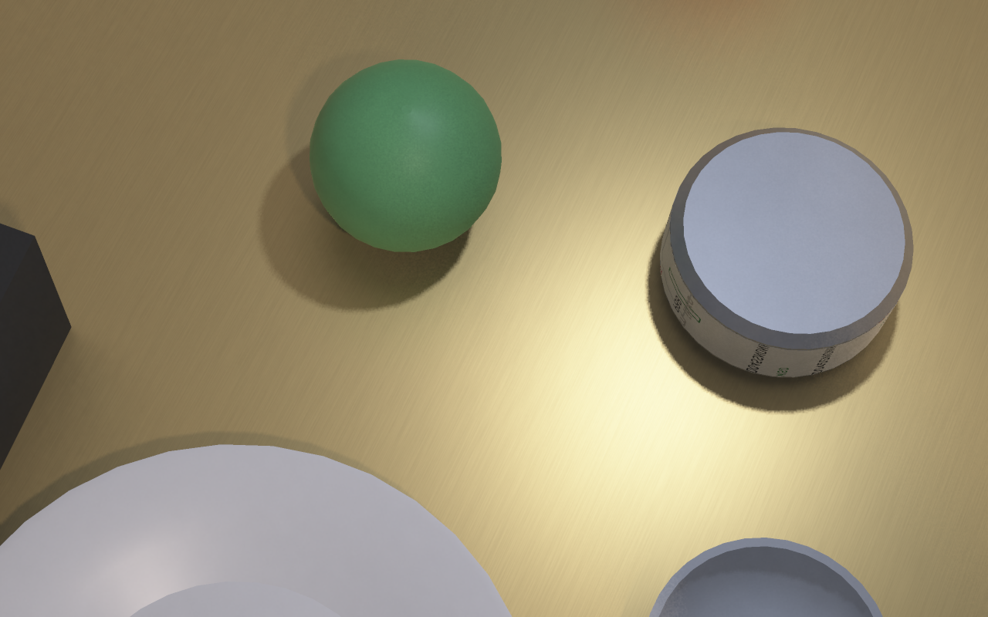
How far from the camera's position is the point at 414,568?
61.8 cm

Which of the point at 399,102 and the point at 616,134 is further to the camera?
the point at 616,134

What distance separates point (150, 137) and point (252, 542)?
16.2 centimetres

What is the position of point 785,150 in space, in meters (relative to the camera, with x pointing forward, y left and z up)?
(0.662, -0.102, 0.056)

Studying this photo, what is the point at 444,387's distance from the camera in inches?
25.92

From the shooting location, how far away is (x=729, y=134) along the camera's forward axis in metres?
0.704

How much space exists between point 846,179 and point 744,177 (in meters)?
0.036

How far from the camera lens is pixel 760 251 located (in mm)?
646

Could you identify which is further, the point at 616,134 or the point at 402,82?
the point at 616,134

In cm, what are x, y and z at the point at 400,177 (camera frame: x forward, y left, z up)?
(62.3, 3.1, 4.3)

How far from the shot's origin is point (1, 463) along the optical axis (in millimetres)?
638

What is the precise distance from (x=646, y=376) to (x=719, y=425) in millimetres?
30

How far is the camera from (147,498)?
621 millimetres

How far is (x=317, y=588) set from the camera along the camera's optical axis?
0.623 metres

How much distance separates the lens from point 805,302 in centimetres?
64.0

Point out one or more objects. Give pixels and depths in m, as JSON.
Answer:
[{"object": "ball", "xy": [405, 156], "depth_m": 0.622}]

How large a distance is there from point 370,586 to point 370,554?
0.034ft
